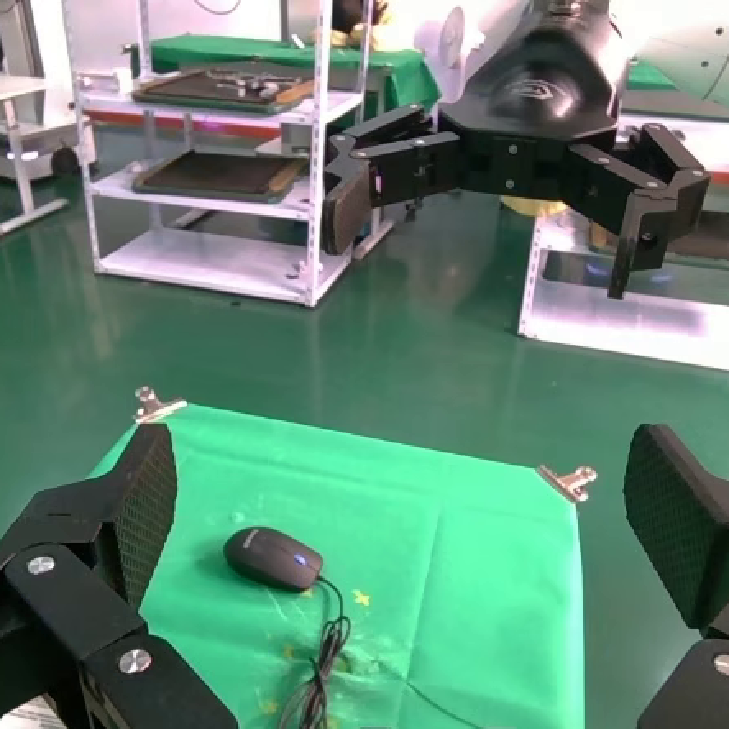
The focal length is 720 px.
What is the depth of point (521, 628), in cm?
68.4
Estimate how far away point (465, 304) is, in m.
2.819
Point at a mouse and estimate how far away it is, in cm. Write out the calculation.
Pixel: (265, 554)
Edges: (228, 540), (316, 577)
Size in pixels = √((316 − 228)² + (577 − 540)²) = 95 px
Actual size ≈ 9.8 cm
Distance from the camera = focal length × actual size ÷ size in pixels = 720 × 9.8 ÷ 95 = 74.3 cm
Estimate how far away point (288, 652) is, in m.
0.653
